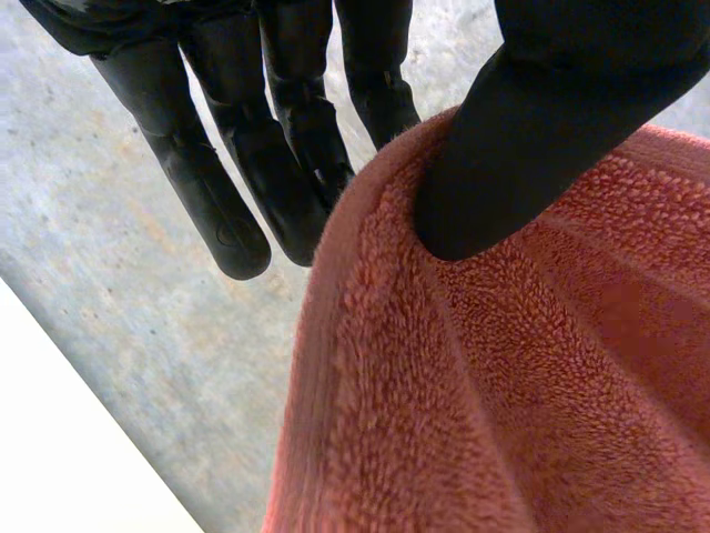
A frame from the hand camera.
A string stretched from the point at x=14, y=275 to the point at x=161, y=445 would measure 13.6 inches.
A string stretched from the point at x=449, y=98 to the point at x=274, y=244 would measure 15.5 inches.
A string stretched from the point at x=57, y=141 to the point at x=280, y=414 would measure 21.9 inches.
